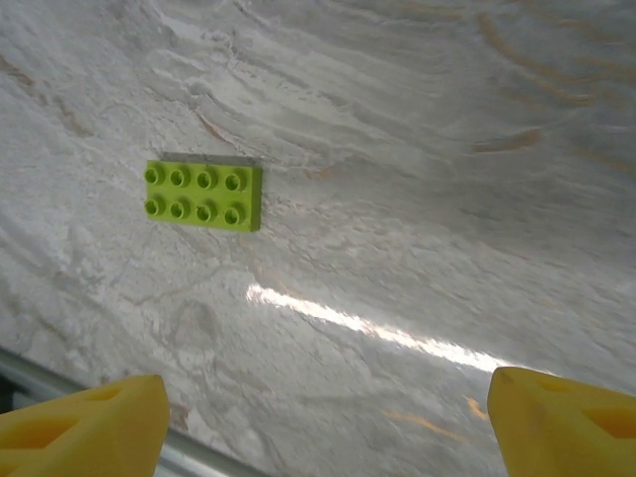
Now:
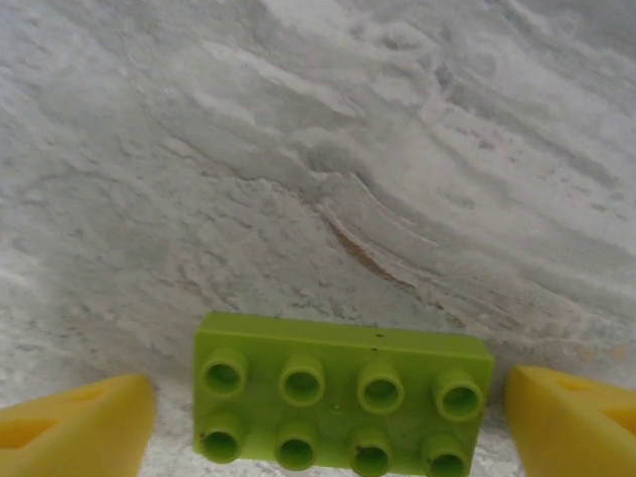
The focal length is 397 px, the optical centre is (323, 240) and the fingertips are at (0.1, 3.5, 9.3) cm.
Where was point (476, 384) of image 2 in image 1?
[237, 175]
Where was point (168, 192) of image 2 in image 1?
[145, 109]
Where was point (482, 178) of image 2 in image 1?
[253, 91]
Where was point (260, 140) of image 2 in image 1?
[174, 84]
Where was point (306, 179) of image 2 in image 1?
[190, 99]
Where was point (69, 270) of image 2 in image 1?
[114, 146]
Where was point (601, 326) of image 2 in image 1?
[314, 159]
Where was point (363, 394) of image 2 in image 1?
[197, 180]
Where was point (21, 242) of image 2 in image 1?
[100, 135]
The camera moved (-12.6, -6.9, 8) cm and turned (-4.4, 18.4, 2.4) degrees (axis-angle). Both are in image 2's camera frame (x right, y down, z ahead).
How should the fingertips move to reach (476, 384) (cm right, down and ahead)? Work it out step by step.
Same point in image 1: (237, 175)
Lens distortion: small
With the camera's turn undone = (237, 175) rotated by (4.4, -18.4, -2.4) degrees = (81, 139)
Disparity in x = 81 - 476 = -395 px
Pixels from centre = 81 - 323 = -242 px
Depth = (focal length * move right - pixels from centre * move ahead) / disparity = (397 * (-12.6) - (-242) * 8) / (-395) = (-5002.2 - (-1936)) / (-395) = -3066.2 / (-395) = 7.8 cm
Right of the camera = (x - centre x) * depth / focal length = (476 - 323) * 7.8 / 397 = 3.0 cm
Down from the camera = (y - centre y) * depth / focal length = (384 - 240) * 7.8 / 397 = 2.8 cm
Offset = (right, down, depth) - fingertips = (3.0, 2.8, 7.8) - (0.1, 3.5, 9.3) = (2.9, -0.7, -1.5) cm
Is that point where the fingertips would close? maybe
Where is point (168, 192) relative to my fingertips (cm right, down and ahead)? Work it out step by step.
Same point in image 1: (145, 109)
Lens distortion: small
With the camera's turn undone = (145, 109) rotated by (4.4, -18.4, -2.4) degrees = (-60, 49)
Disparity in x = -60 - 168 = -228 px
Pixels from centre = -60 - 323 = -383 px
Depth = (focal length * move right - pixels from centre * move ahead) / disparity = (397 * (-12.6) - (-383) * 8) / (-228) = (-5002.2 - (-3064)) / (-228) = -1938.2 / (-228) = 8.5 cm
Right of the camera = (x - centre x) * depth / focal length = (168 - 323) * 8.5 / 397 = -3.3 cm
Down from the camera = (y - centre y) * depth / focal length = (192 - 240) * 8.5 / 397 = -1.0 cm
Offset = (right, down, depth) - fingertips = (-3.3, -1.0, 8.5) - (0.1, 3.5, 9.3) = (-3.4, -4.5, -0.8) cm
Is that point where the fingertips would close? no
